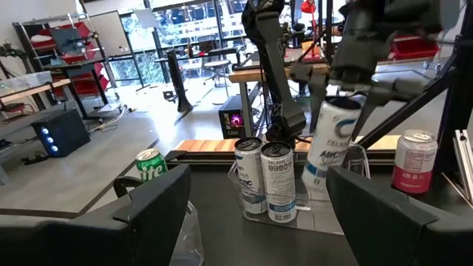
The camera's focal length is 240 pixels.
the white can approach depth from the gripper tips ... 242 mm.
the white can horizontal side vs hand ... Right.
